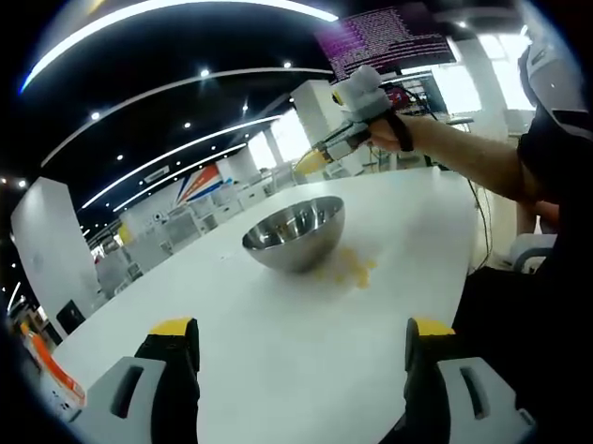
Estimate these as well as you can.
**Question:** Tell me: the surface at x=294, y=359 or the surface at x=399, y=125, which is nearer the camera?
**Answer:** surface at x=294, y=359

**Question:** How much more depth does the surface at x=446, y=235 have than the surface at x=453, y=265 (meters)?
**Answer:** 0.060

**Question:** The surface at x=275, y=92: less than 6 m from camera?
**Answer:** yes

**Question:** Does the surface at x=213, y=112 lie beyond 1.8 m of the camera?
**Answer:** yes

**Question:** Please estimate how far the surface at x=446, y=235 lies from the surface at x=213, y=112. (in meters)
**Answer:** 4.719

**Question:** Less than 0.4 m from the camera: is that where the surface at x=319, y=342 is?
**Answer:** yes

